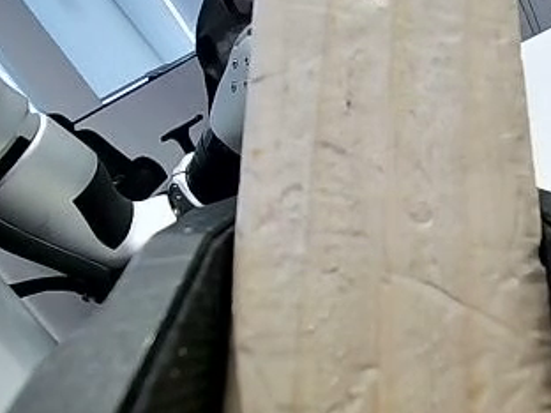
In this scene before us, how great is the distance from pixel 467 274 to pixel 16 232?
310 mm

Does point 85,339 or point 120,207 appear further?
point 120,207

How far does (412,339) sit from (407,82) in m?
0.035

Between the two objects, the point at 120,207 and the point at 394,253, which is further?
the point at 120,207

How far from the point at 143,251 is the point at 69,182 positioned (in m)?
0.281

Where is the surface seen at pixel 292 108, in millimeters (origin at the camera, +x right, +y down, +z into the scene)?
(2, -14, 77)

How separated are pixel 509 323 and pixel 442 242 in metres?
0.013

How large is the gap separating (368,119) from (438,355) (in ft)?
0.108

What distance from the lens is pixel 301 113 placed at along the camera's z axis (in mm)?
76

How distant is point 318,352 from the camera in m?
0.068

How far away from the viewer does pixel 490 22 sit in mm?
73

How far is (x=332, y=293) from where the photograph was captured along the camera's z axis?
0.227 ft

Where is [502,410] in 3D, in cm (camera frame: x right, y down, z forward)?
(2.7, 2.4, 6.2)

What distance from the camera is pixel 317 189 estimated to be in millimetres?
73

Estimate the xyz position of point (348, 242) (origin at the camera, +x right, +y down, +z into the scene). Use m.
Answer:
(0.010, 0.005, 0.070)

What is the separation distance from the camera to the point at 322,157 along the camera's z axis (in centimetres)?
7.4

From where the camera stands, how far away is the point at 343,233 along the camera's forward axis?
0.071m

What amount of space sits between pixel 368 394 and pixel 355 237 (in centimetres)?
1.9

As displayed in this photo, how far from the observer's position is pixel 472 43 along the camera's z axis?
73 millimetres

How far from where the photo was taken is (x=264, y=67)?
80 mm
